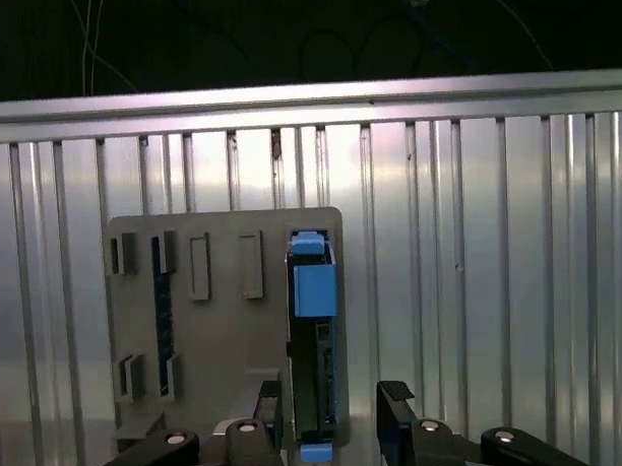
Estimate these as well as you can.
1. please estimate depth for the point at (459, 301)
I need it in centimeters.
36.5 centimeters
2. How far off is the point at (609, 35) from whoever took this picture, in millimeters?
1177 millimeters
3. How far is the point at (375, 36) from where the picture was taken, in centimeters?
117.0 centimeters
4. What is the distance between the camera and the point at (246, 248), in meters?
0.345 meters
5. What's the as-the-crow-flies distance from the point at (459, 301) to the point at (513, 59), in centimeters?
108.9 centimeters
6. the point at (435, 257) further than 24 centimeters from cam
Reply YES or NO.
YES
